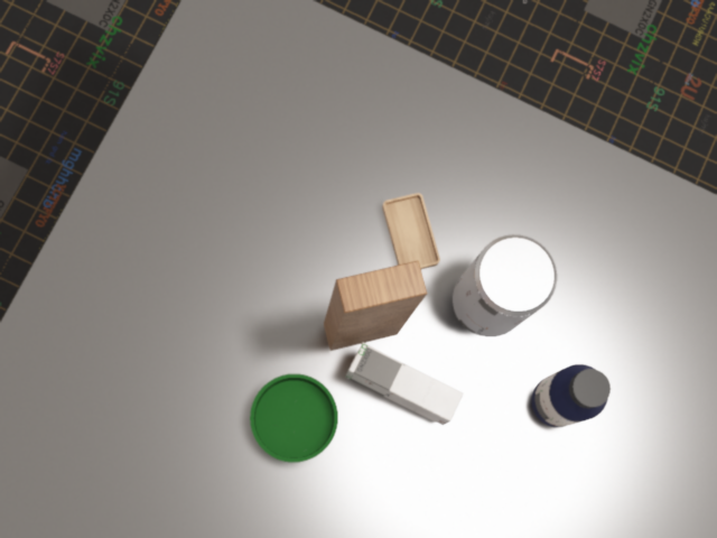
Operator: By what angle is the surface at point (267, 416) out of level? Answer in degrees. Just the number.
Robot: 0
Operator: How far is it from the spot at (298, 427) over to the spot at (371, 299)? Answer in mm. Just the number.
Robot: 216
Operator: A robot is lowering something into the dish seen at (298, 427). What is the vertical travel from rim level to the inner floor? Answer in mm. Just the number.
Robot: 14
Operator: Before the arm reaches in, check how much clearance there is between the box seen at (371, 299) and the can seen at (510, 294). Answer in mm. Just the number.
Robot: 54
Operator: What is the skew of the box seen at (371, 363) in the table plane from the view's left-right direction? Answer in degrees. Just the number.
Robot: 26
